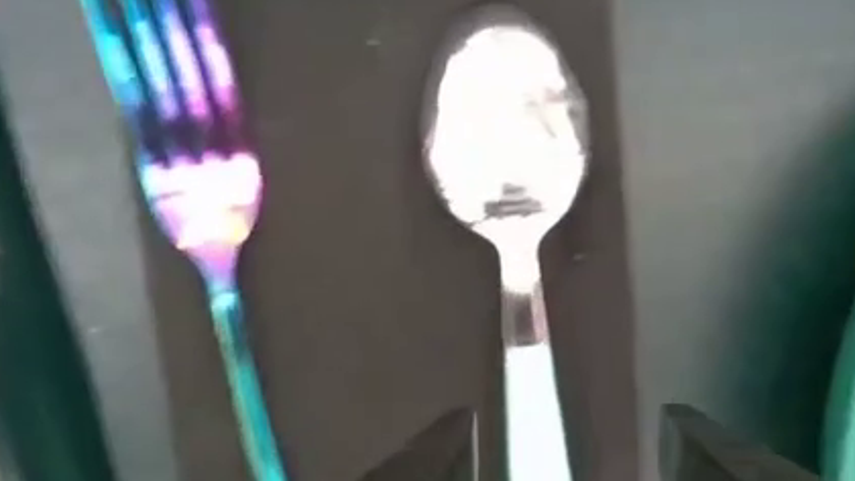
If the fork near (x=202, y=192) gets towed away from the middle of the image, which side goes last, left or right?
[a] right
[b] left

[a] right

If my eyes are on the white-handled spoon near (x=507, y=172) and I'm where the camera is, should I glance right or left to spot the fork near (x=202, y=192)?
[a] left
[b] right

[a] left

